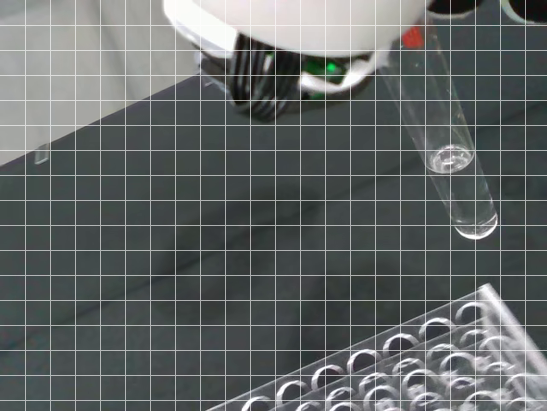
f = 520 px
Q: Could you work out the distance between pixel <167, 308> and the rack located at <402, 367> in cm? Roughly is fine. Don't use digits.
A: twenty-two centimetres
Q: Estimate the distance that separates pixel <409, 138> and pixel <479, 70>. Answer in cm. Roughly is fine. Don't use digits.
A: eleven centimetres
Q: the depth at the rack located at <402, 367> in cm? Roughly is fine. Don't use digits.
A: thirty-seven centimetres
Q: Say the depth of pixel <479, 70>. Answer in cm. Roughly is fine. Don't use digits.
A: fifty-five centimetres
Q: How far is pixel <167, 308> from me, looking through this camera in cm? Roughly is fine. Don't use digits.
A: forty-eight centimetres
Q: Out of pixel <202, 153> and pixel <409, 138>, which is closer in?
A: pixel <409, 138>
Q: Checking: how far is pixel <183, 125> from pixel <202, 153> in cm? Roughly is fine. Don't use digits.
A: seven centimetres
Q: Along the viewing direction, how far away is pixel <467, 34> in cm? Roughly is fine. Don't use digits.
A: sixty centimetres
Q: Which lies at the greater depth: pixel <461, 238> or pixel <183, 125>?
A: pixel <183, 125>
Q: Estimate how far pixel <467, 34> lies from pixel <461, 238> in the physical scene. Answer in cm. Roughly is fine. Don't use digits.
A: twenty-eight centimetres
